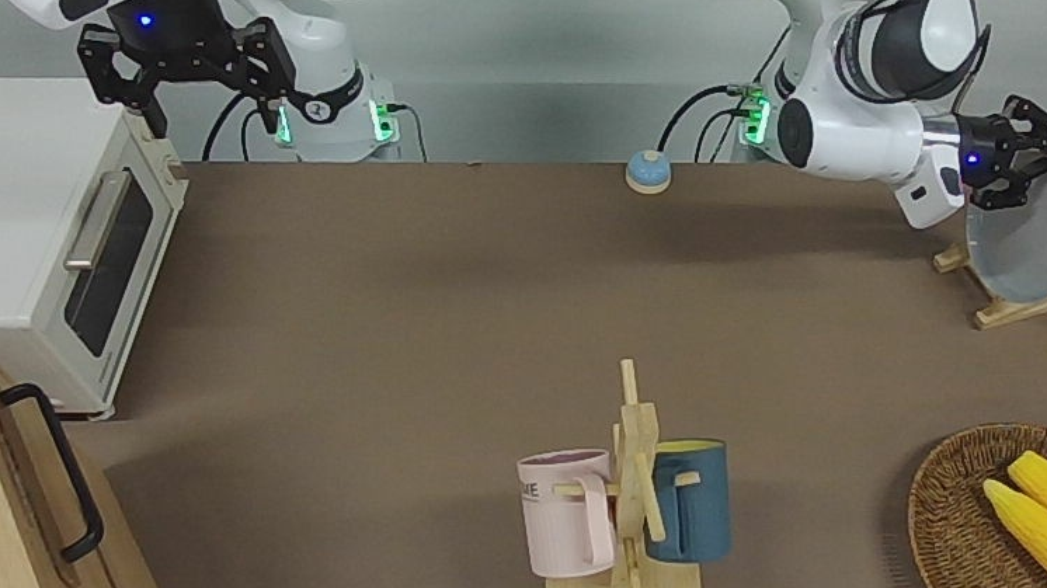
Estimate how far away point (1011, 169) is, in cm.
97.5
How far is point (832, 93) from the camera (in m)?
0.880
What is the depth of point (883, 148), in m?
0.883
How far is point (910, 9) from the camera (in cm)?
78.4
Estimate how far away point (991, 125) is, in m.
0.948
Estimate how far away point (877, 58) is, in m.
0.810
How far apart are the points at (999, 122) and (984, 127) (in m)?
0.030
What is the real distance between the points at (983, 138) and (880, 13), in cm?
20.7
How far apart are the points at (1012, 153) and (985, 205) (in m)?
0.063
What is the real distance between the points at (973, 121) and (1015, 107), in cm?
6.1
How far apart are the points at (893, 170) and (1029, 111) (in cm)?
18.4
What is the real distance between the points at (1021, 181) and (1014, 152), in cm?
4.2
